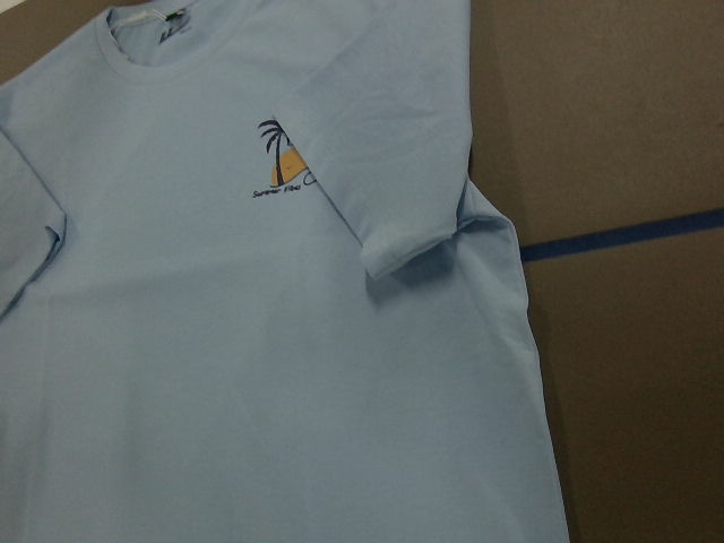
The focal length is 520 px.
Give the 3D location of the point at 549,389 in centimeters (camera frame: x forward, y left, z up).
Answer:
(27.9, -9.9, -6.4)

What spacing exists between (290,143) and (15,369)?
29.8 cm

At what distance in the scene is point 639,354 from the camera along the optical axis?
26.8 centimetres

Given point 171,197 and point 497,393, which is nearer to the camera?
point 497,393

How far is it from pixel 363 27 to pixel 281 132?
0.320 feet

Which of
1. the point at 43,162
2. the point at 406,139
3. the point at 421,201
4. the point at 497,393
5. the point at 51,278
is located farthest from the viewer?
the point at 43,162

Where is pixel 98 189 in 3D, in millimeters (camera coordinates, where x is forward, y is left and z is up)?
(451, 228, 69)

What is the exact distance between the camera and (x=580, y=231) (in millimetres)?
294

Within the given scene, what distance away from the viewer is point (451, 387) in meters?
0.298

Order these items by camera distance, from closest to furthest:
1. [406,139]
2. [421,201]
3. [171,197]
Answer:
1. [421,201]
2. [406,139]
3. [171,197]

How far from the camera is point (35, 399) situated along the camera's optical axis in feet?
1.365

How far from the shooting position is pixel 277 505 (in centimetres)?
31.8

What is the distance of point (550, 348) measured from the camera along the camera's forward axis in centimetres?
28.4

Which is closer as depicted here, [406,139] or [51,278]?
[406,139]

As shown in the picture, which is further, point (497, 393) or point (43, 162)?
point (43, 162)

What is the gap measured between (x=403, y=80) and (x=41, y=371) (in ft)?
1.189

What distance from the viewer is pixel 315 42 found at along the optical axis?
40.2 centimetres

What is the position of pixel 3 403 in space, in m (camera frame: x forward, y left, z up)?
(0.429, 0.296, -0.110)

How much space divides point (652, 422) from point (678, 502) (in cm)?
3.7

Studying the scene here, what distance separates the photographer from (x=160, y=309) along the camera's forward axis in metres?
0.392

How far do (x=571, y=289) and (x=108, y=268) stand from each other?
34.8 cm

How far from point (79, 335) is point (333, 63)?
0.290 meters

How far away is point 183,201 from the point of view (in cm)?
41.1
